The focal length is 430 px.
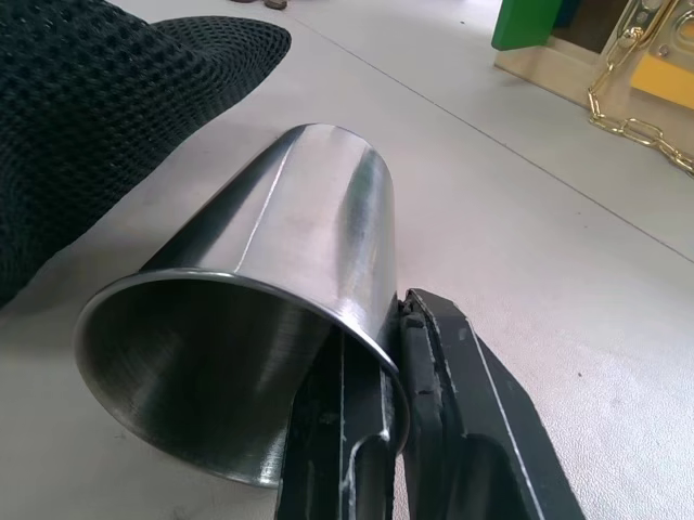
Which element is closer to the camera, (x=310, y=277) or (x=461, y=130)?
(x=310, y=277)

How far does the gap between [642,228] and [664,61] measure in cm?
11.4

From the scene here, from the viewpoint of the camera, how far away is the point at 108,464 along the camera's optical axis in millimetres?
91

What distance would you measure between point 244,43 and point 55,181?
0.08m

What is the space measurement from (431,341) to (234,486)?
5.1 cm

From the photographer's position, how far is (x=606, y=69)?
0.26 m

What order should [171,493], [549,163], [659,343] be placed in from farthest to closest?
[549,163]
[659,343]
[171,493]

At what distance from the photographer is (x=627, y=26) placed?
0.25 metres

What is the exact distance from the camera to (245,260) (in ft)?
0.22

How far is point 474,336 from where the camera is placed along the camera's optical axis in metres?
0.07

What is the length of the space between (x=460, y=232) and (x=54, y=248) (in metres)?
0.14

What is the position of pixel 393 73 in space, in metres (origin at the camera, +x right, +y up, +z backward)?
(0.032, 0.124, -0.283)

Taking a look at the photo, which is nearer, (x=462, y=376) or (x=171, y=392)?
(x=462, y=376)

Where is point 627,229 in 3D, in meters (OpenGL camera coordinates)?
(0.128, 0.014, -0.192)

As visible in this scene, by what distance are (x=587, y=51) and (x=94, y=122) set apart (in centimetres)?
29.9

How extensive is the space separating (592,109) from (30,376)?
0.32m

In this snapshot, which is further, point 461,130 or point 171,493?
point 461,130

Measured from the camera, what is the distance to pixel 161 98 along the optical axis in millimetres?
118

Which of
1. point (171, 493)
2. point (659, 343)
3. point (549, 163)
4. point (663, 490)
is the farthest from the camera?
point (549, 163)

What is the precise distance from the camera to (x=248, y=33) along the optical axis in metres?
0.16

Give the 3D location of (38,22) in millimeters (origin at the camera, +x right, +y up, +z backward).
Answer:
(-68, 52, -93)

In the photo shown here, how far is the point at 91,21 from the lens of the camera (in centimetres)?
9.9

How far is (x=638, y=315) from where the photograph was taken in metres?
0.15
